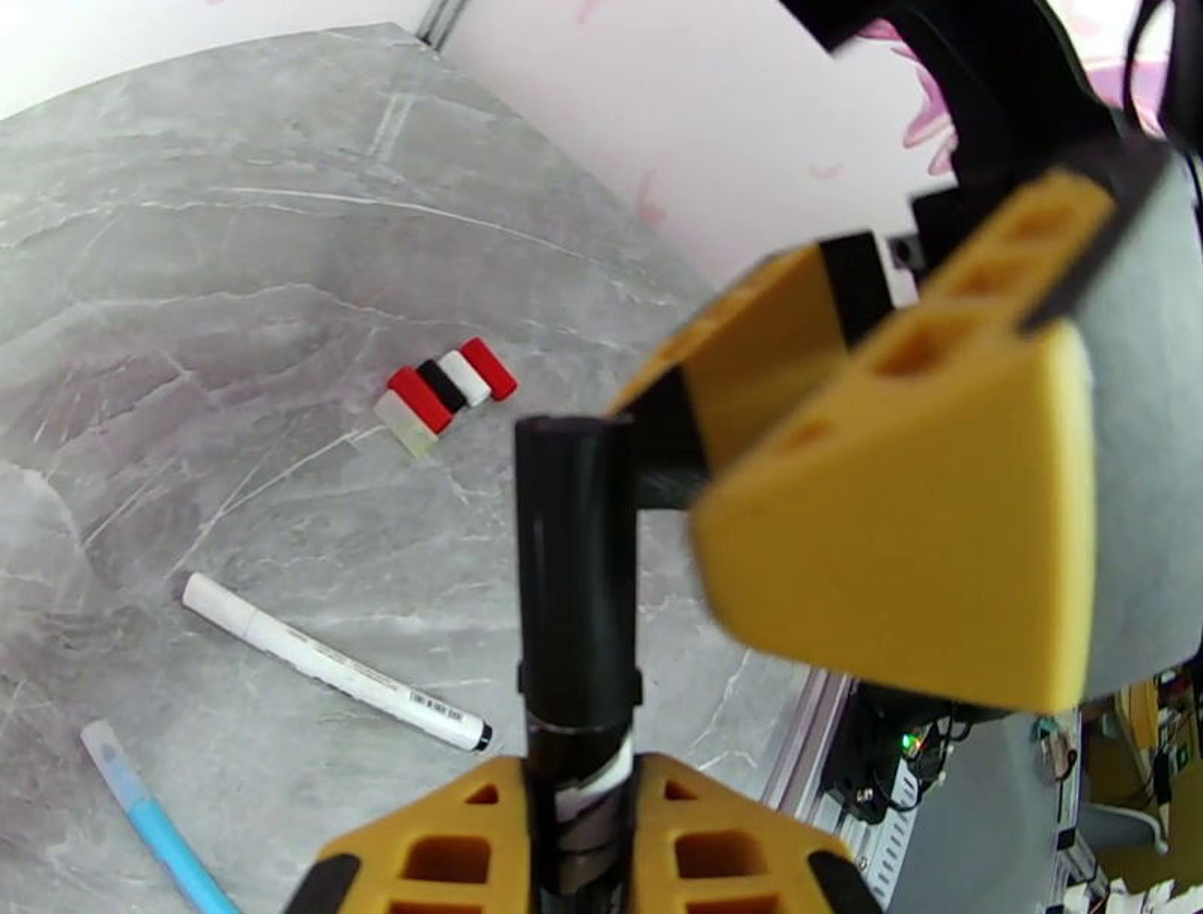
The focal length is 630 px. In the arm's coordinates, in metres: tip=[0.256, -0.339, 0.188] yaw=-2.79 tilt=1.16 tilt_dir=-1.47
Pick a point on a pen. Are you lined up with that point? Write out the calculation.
Pen: pixel (585, 776)
Going straight down, the gripper lands at: (602, 781)
Gap right in the picture ≈ -0.011 m
Gap up in the picture ≈ -0.001 m
Picture right, in the arm's axes = (cos(yaw), sin(yaw)) = (cos(-2.79), sin(-2.79)) = (-0.939, -0.344)
Picture up, in the arm's axes = (-sin(yaw), cos(yaw)) = (0.344, -0.939)
Move = gap right × picture right + gap up × picture up = -0.011 × (-0.939, -0.344) + (-0.001) × (0.344, -0.939) = (0.010, 0.005) m
Goal = tip + move = (0.256, -0.339) + (0.010, 0.005) = (0.266, -0.334) m
Distance to move = √(0.010² + 0.005²) = 0.011 m
Lined up (within 0.02 m)? 0.011 < 0.02, so yes
